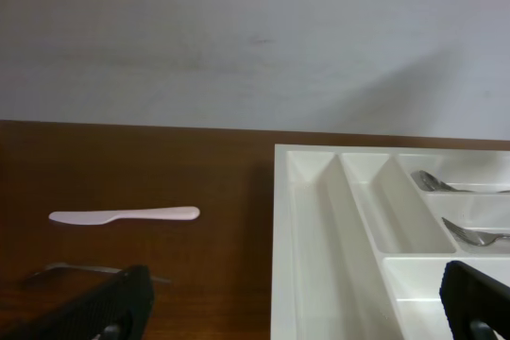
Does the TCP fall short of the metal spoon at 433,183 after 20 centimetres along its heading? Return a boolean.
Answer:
true
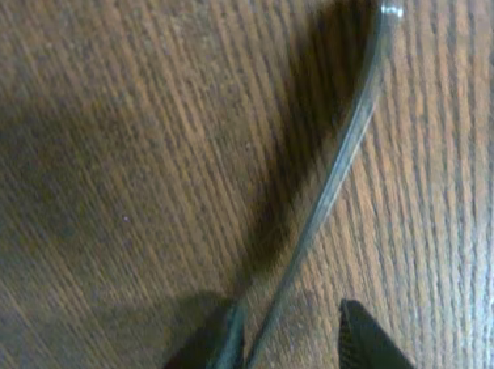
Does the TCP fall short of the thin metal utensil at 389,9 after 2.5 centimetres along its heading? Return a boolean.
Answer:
false
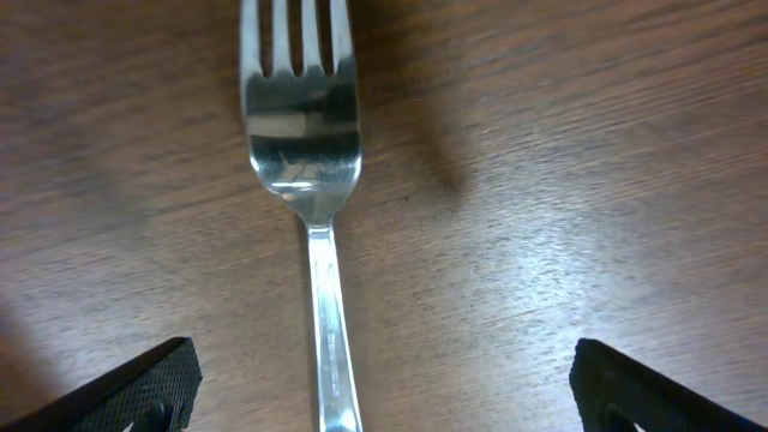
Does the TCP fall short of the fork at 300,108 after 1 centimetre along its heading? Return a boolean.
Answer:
true
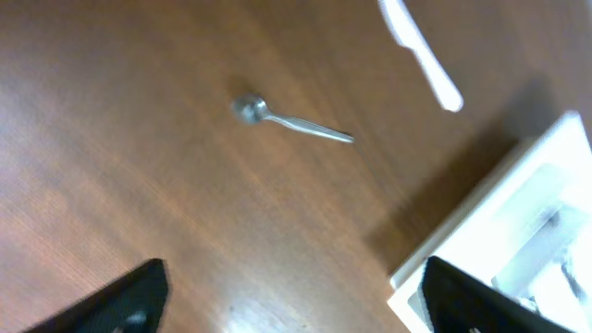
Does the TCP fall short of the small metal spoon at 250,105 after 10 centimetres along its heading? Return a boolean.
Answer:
true
